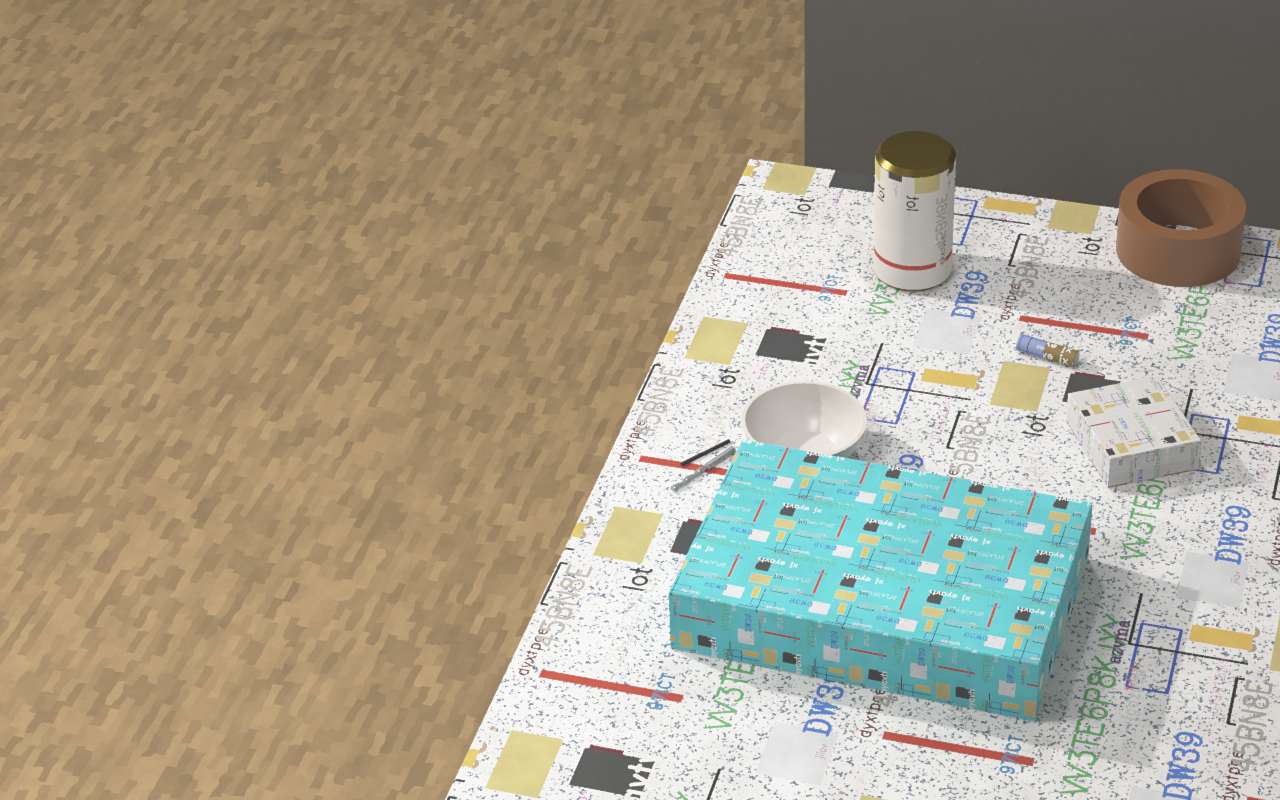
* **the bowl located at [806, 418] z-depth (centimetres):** 237
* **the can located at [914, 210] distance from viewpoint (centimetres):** 247
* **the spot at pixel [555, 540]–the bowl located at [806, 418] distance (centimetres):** 136
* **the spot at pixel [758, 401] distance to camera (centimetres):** 236
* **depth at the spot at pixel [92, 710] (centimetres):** 350
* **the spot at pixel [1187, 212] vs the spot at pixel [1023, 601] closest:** spot at pixel [1023, 601]
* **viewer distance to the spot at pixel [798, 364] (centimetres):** 245
